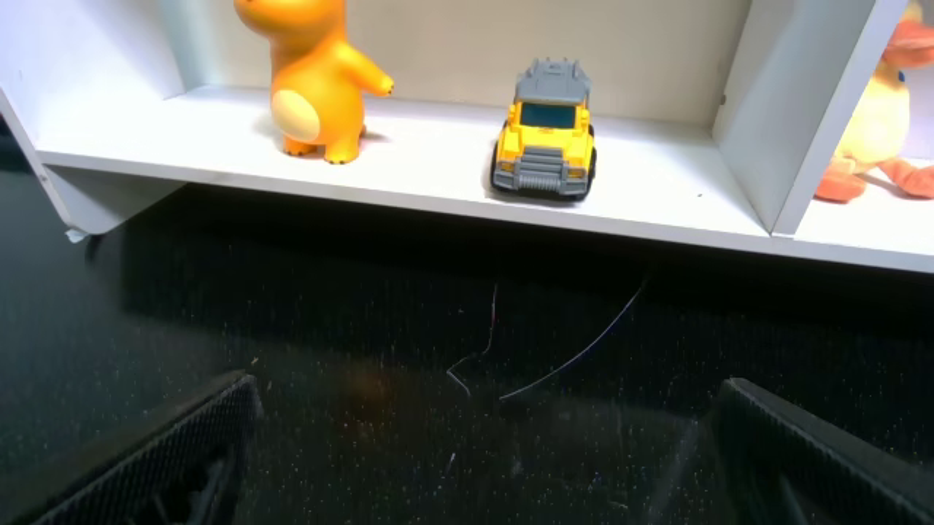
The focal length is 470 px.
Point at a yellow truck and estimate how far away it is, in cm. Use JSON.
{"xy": [545, 131], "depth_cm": 26.9}
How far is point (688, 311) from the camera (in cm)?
35.4
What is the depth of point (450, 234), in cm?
43.9
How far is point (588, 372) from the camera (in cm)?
30.4
